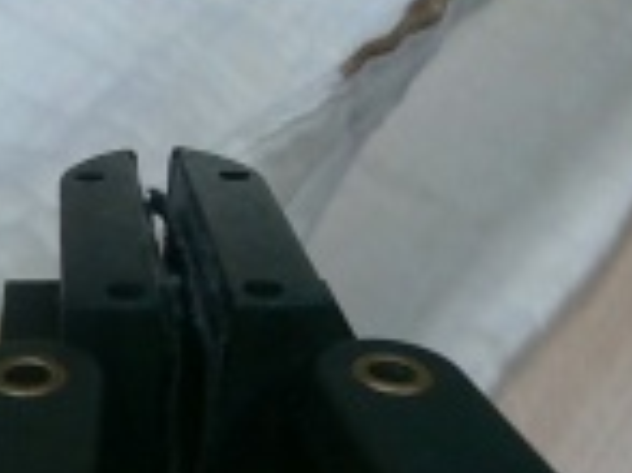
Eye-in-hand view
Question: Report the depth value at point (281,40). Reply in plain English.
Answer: The camera is separated from point (281,40) by 7.6 in.

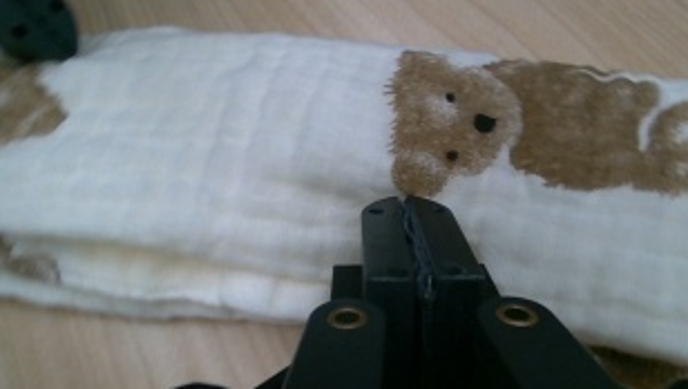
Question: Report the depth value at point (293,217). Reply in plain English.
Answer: The camera is separated from point (293,217) by 4.6 in.

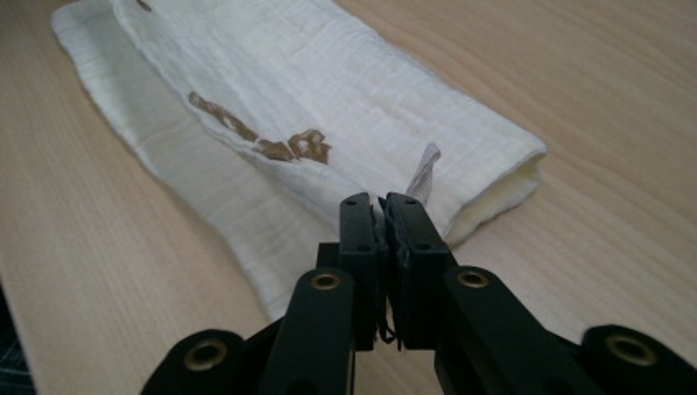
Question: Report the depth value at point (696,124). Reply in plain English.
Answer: The camera is separated from point (696,124) by 7.5 in.

